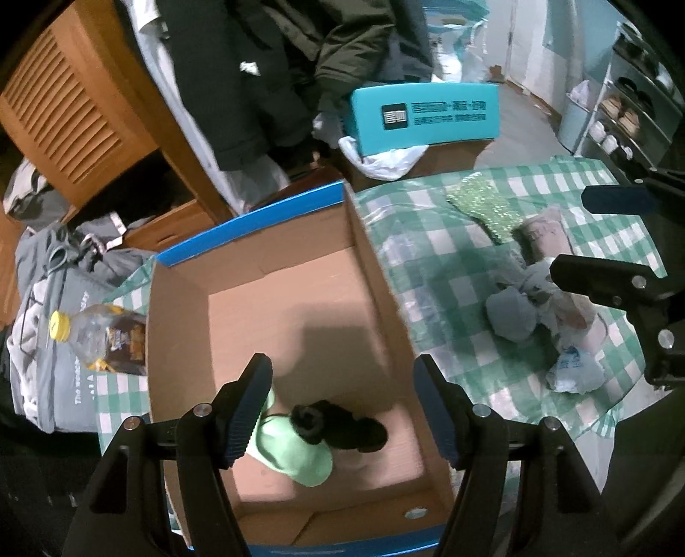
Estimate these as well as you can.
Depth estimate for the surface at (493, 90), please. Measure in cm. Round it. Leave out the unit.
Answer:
37
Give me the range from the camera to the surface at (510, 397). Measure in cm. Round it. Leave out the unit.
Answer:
22
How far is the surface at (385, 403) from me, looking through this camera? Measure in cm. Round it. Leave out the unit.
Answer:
25
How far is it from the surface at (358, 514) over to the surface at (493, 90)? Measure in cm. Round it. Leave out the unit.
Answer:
75
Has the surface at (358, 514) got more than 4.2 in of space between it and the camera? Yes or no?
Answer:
Yes.
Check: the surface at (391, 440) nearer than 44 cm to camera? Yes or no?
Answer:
Yes.
